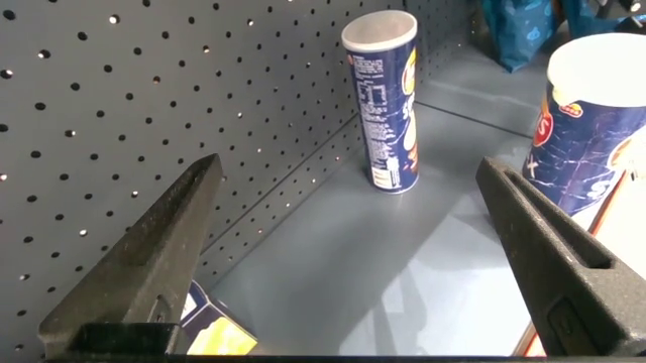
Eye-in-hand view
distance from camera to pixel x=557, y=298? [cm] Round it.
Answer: 8cm
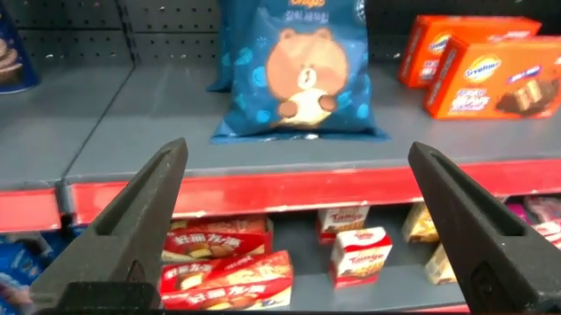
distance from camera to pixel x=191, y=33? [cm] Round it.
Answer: 46cm
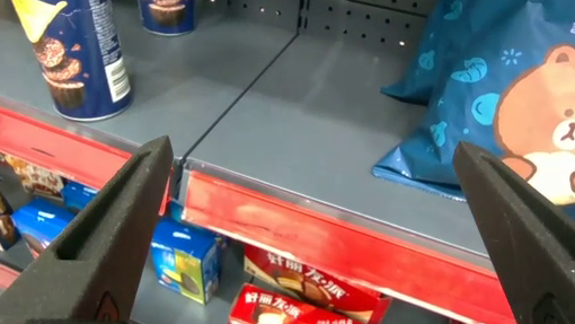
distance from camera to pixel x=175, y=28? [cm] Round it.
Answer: 43cm
